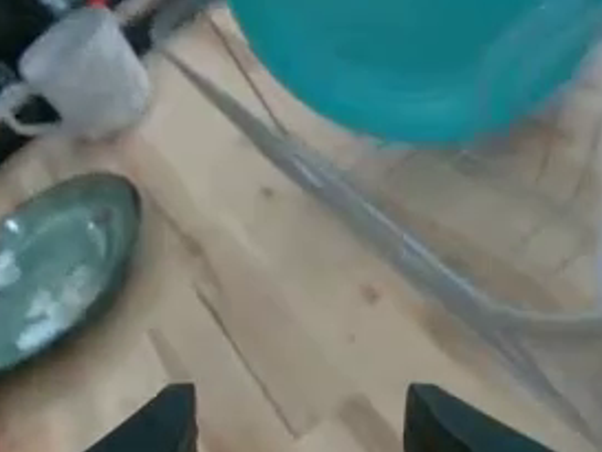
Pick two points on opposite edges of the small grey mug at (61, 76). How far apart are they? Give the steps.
Actual span ≈ 12.0 cm
Opposite edges: (39, 38), (97, 138)
Span in the image = √((97 − 39)² + (138 − 38)²) = 116 px
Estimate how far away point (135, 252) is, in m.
0.563
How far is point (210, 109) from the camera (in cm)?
65.4
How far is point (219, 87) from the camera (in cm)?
67.0
